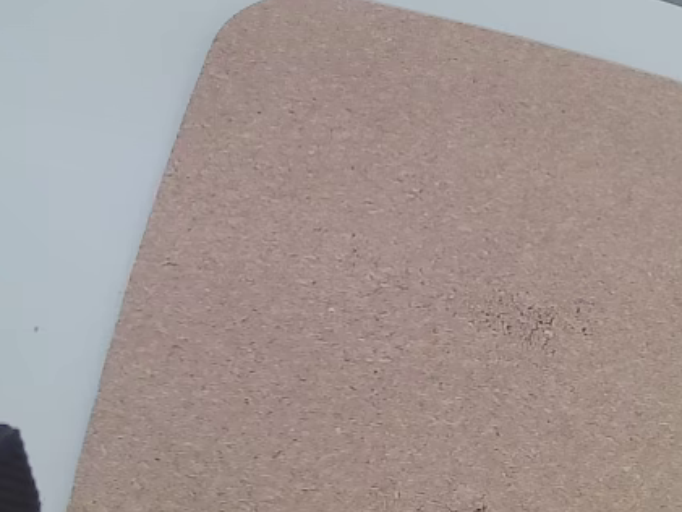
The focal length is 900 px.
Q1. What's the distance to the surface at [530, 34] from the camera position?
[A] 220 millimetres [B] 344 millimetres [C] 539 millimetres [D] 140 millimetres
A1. B

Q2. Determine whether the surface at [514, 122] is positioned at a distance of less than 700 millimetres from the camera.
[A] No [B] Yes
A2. B

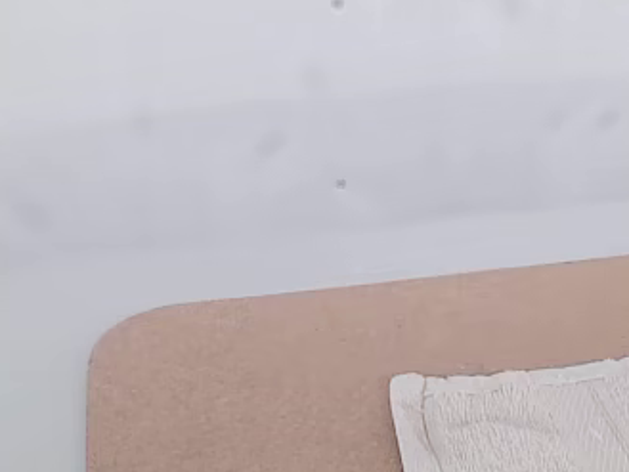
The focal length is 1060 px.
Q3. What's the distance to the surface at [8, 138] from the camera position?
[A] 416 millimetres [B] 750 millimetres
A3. B

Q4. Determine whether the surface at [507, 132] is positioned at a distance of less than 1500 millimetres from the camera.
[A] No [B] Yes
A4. B

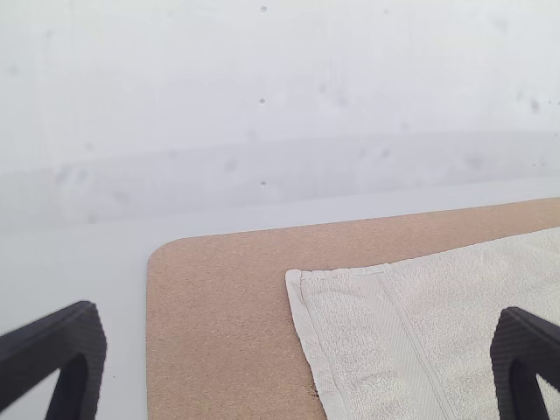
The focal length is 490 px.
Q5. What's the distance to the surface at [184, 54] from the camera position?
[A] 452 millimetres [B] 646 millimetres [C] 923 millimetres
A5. B

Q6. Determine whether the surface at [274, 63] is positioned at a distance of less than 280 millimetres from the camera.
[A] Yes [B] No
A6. B

